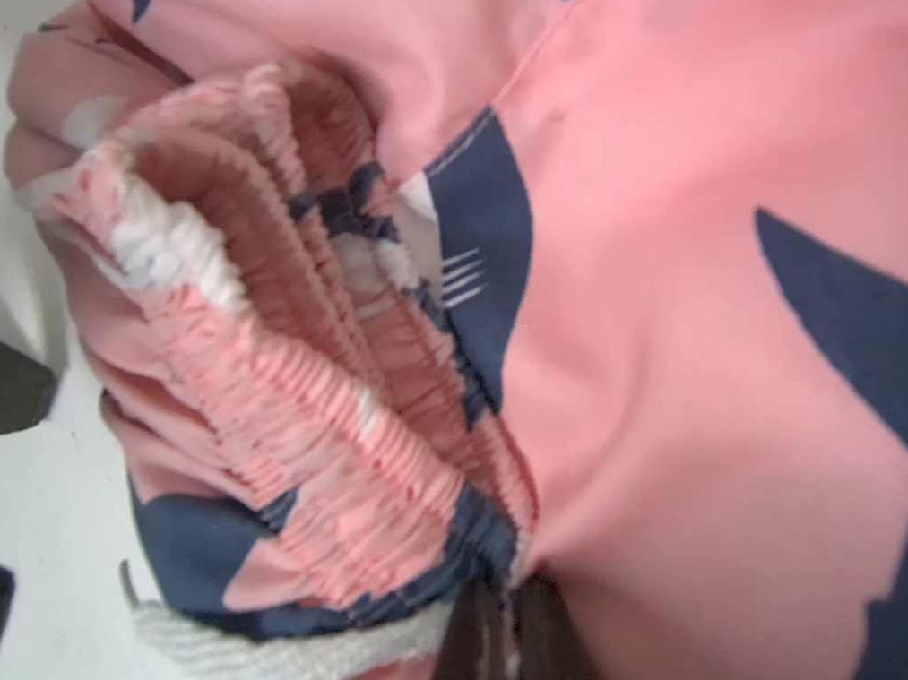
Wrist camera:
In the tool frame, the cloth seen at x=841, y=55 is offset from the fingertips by 4 cm right, 8 cm up and 1 cm forward.
